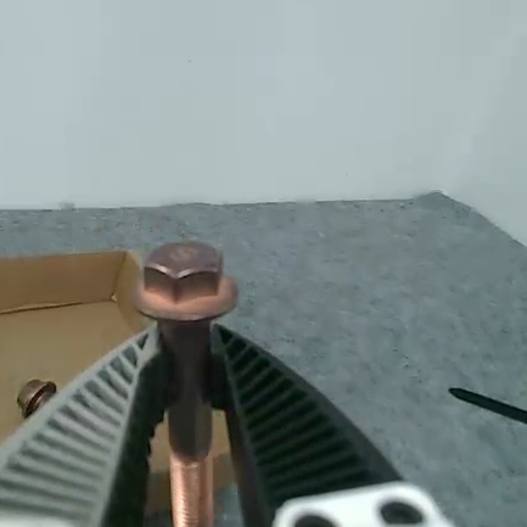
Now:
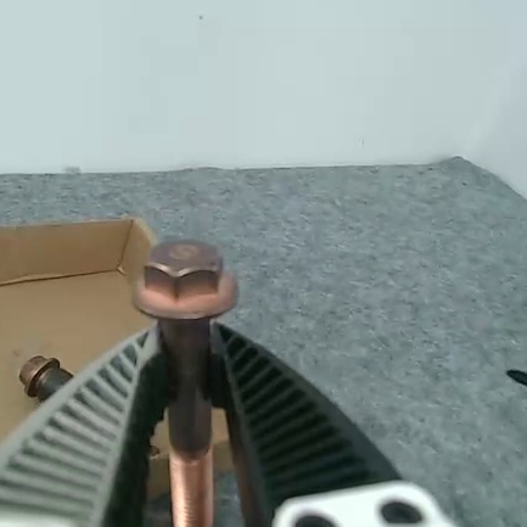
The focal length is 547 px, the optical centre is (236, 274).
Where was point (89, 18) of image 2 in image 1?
[85, 64]
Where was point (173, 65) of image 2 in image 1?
[164, 106]
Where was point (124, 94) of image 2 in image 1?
[118, 134]
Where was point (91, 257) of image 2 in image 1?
[85, 287]
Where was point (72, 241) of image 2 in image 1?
[67, 272]
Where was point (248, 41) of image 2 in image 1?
[235, 85]
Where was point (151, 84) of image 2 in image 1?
[143, 125]
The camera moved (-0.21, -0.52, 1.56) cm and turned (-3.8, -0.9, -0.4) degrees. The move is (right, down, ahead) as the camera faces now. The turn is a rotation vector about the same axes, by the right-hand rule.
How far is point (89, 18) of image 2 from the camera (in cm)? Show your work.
Same point in image 1: (85, 64)
Lens distortion: small
Without the rotation = (85, 64) rotated by (3.8, 0.9, 0.4) degrees = (92, 21)
Parallax in x = 92 − 89 = 3 px, too small to triangulate
Estimated depth ≈ 37.8 cm
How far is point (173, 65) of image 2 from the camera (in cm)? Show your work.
Same point in image 1: (164, 106)
Lens distortion: small
Without the rotation = (164, 106) rotated by (3.8, 0.9, 0.4) degrees = (172, 65)
Parallax in x = 172 − 173 = -1 px, too small to triangulate
Estimated depth ≈ 43.0 cm
